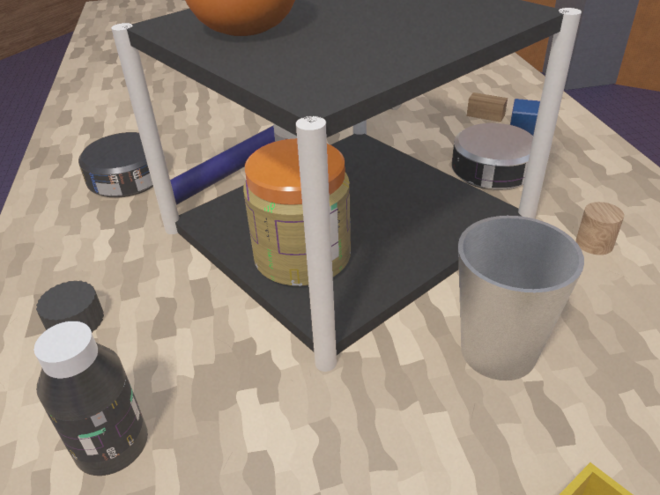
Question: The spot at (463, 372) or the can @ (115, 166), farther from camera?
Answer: The can @ (115, 166)

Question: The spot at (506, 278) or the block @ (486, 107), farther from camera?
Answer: The block @ (486, 107)

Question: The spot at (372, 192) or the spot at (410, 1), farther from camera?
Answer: The spot at (372, 192)

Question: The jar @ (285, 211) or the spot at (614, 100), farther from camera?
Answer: The spot at (614, 100)

